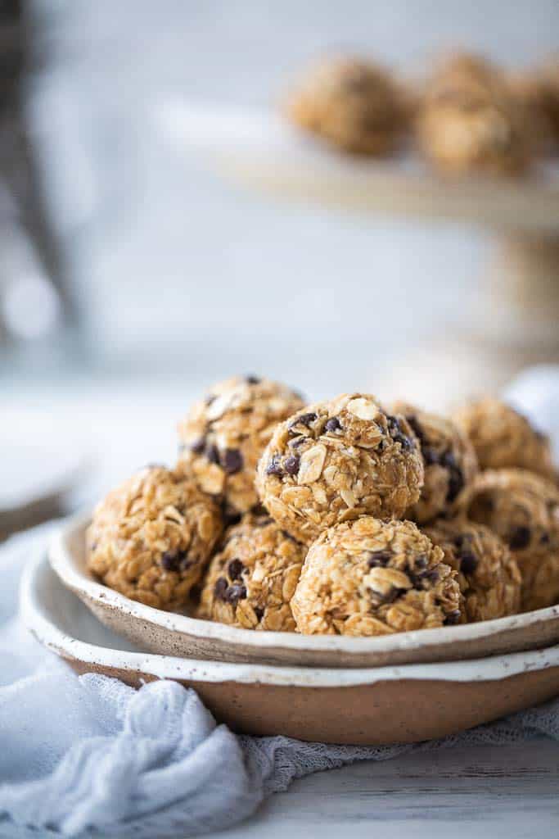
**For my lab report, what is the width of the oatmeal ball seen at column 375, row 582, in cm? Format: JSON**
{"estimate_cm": 3.8}

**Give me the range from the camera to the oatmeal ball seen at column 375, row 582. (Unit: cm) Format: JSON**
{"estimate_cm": 34.9}

